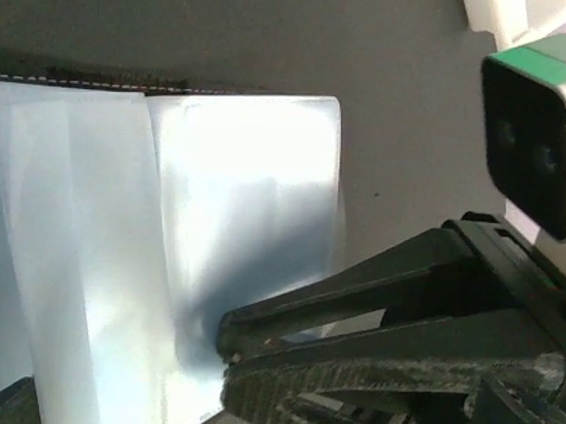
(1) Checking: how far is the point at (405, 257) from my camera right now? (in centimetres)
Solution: 16.7 centimetres
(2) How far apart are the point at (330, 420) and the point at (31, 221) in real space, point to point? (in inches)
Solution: 3.9 inches
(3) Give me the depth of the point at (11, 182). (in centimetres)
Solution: 8.7 centimetres
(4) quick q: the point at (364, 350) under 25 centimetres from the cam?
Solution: Yes
